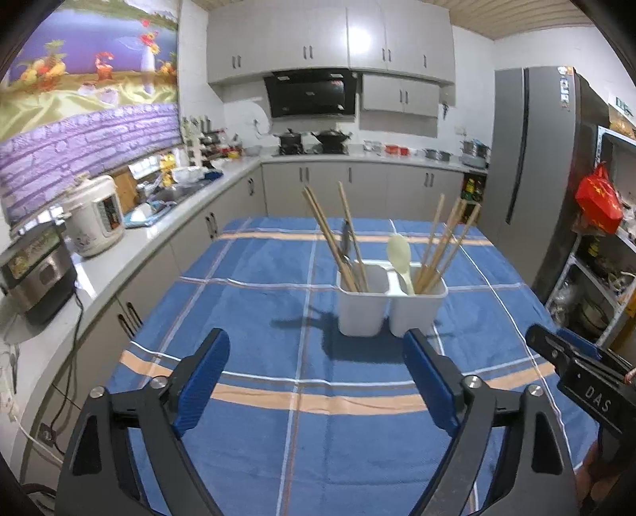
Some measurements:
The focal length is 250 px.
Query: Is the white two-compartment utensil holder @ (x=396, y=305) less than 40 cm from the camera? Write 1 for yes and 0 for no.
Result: 1
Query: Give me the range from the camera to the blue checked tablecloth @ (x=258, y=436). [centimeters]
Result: 22.8 cm
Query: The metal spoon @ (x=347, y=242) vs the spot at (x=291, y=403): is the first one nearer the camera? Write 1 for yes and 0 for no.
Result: 0
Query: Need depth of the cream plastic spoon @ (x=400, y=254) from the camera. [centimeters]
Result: 33.8 cm
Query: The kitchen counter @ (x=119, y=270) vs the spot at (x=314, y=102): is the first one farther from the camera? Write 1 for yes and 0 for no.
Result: 0
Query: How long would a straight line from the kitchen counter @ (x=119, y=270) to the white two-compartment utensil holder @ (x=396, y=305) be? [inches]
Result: 30.0 in
